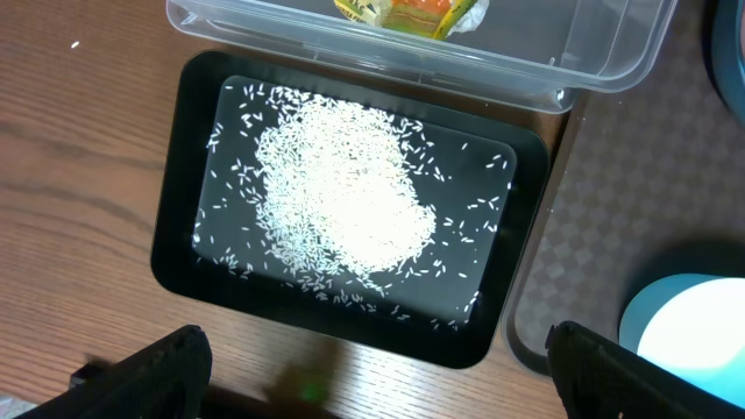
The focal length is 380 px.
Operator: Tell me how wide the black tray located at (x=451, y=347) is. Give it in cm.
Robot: approx. 19.7 centimeters
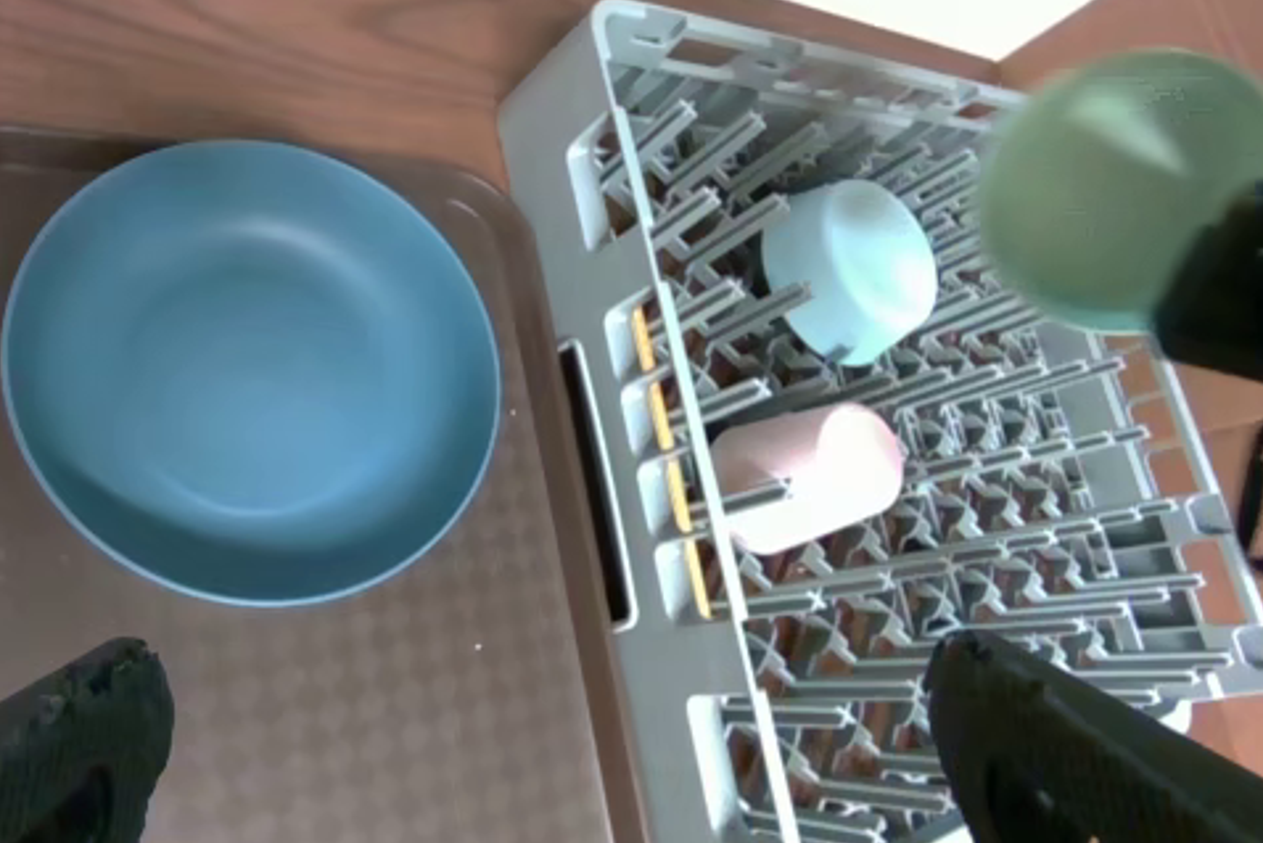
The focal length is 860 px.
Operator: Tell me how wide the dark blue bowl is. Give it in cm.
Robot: approx. 20.0 centimeters
